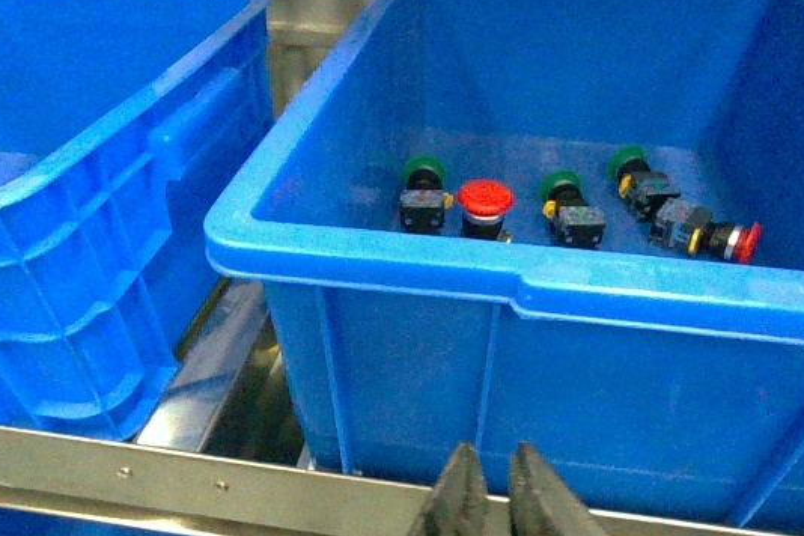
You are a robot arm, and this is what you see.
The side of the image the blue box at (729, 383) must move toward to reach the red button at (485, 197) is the left.
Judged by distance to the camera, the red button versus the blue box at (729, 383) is farther.
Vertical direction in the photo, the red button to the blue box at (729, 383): down.
